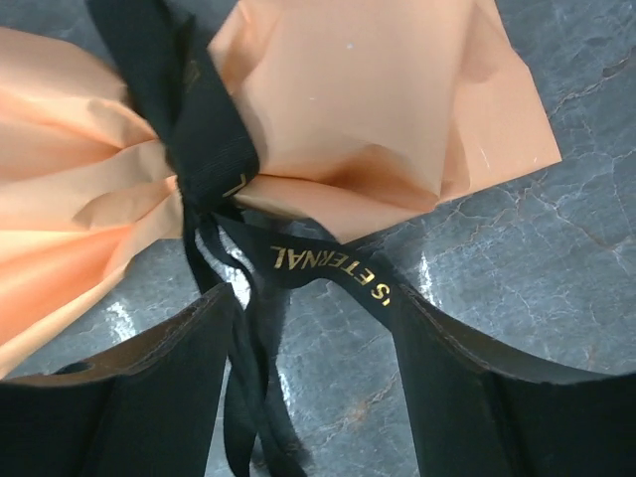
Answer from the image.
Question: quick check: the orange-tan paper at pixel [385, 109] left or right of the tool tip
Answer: Right.

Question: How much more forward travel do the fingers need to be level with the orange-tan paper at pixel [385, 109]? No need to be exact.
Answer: 4 cm.

